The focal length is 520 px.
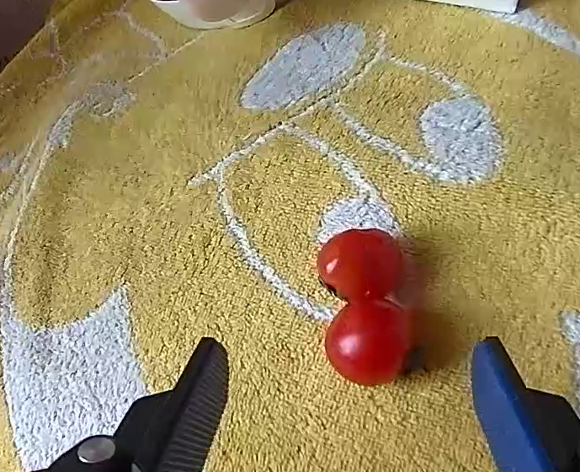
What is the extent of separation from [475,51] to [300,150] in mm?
95

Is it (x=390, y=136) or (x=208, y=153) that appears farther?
(x=208, y=153)

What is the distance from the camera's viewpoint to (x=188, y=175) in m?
0.25

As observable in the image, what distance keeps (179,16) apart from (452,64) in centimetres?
19.0

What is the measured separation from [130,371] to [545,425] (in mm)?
176

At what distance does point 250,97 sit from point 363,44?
0.211 ft

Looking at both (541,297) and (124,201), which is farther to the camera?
(124,201)

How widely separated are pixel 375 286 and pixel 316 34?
6.33 inches

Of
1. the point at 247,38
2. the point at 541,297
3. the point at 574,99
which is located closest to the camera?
the point at 541,297

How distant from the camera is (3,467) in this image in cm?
21.2

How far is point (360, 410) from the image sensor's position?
0.552 feet

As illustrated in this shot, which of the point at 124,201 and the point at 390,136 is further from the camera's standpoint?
the point at 124,201

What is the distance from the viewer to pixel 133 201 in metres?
0.25

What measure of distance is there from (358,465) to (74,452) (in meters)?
0.11

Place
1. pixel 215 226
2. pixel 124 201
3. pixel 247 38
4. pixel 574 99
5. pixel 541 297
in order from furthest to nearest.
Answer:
pixel 247 38 → pixel 124 201 → pixel 215 226 → pixel 574 99 → pixel 541 297

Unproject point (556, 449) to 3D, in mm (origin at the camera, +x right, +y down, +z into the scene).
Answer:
(43, 36, 73)

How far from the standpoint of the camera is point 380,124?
218 mm

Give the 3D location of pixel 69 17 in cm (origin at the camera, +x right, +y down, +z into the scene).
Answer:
(-18.0, -17.0, 36.0)

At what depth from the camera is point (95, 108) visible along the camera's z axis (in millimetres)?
304

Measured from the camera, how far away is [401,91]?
0.22 meters

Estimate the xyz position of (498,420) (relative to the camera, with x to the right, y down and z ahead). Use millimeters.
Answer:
(41, 38, 93)

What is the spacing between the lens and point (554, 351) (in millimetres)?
151

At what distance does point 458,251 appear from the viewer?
18.0 centimetres
